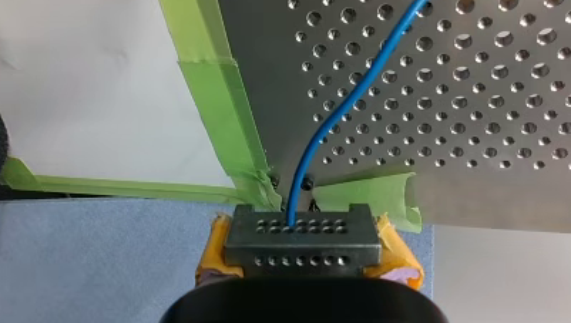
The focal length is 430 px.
Does this frame include the blue mat?
Answer: Yes
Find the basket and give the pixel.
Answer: Basket not visible
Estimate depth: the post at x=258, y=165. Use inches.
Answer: Not in view
